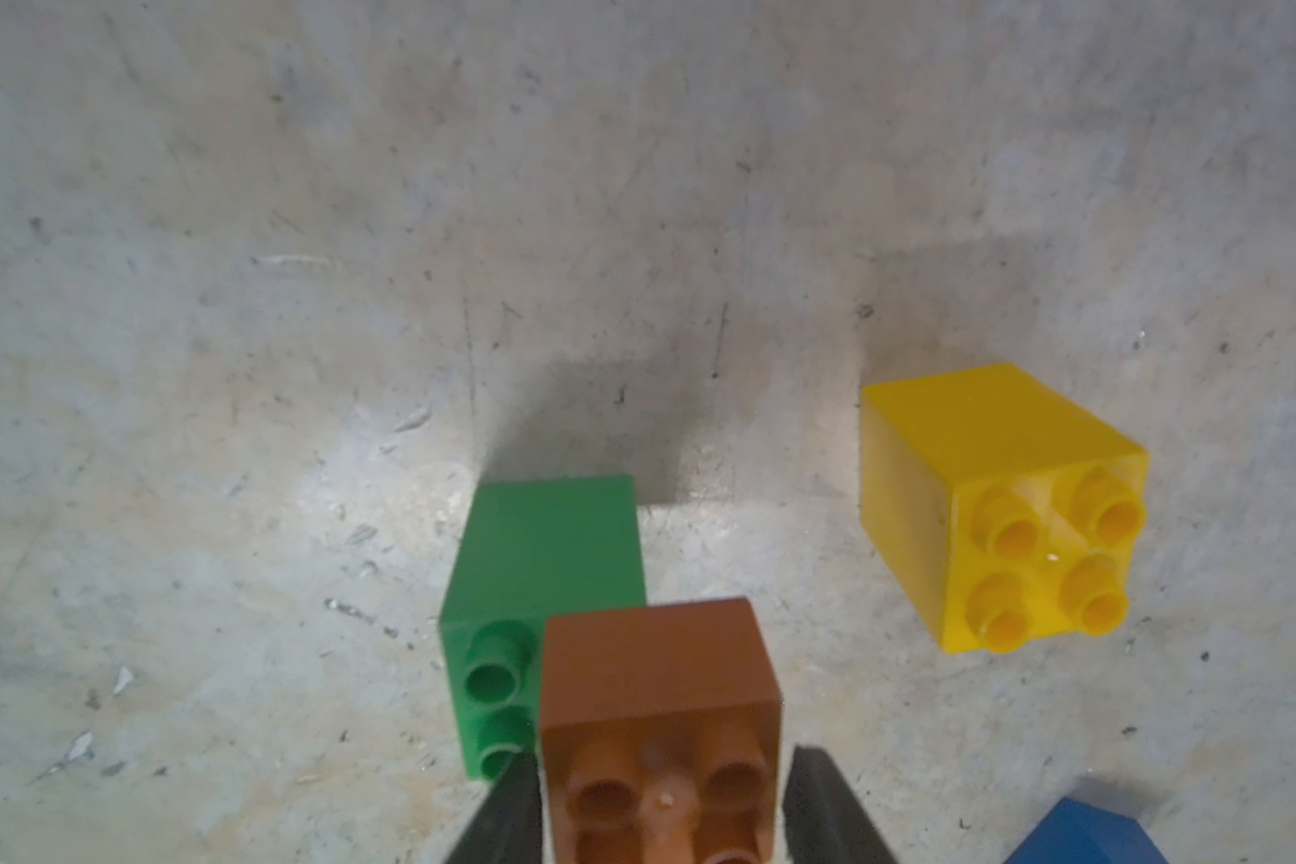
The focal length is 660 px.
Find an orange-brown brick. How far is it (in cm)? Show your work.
Location: (657, 679)
Edge pixels: (545, 766), (779, 745)
Size in the image = sqrt((779 - 545)**2 + (766 - 745)**2) = 235 px
True size ~ 3.0 cm
Distance from the camera = focal length * true size / size in the image = 660 * 3.0 / 235 = 8.4 cm
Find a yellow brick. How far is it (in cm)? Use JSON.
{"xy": [968, 477], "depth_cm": 10.2}
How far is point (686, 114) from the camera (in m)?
0.112
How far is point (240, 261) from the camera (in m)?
0.112
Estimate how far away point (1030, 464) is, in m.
0.103
